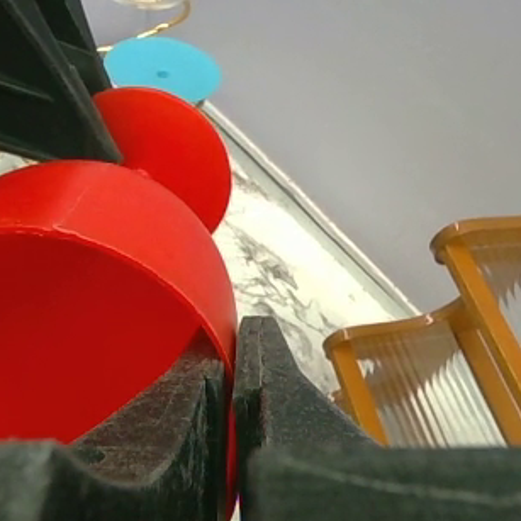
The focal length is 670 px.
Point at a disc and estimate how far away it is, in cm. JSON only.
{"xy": [170, 143], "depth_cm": 26.1}
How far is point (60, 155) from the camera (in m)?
0.249
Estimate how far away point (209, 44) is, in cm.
90.9
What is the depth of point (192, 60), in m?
0.449
